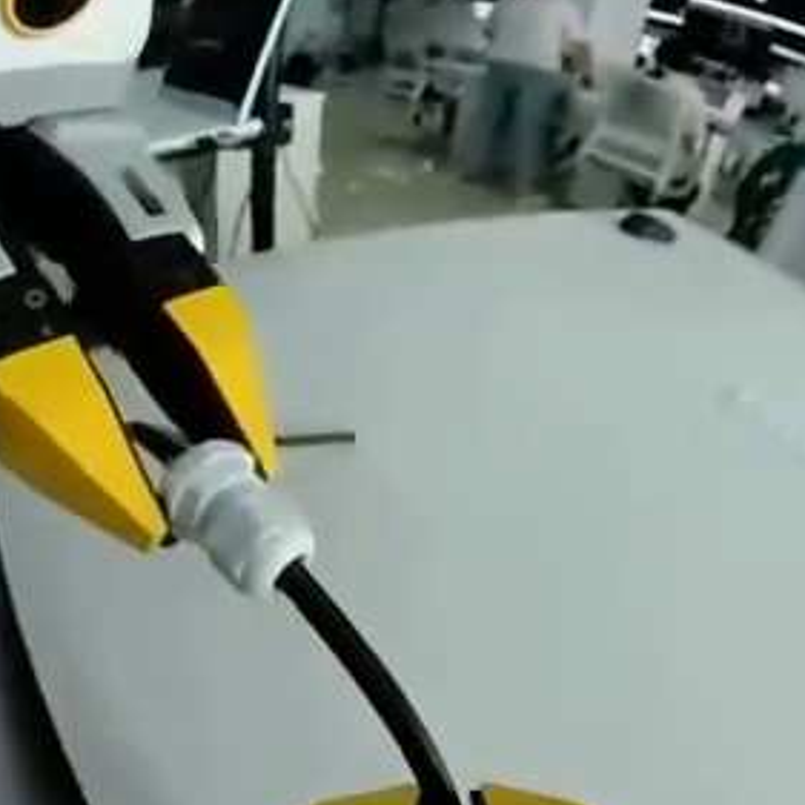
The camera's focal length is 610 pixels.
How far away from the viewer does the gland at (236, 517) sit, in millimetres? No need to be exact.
112 mm
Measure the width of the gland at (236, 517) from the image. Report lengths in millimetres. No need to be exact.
19 mm
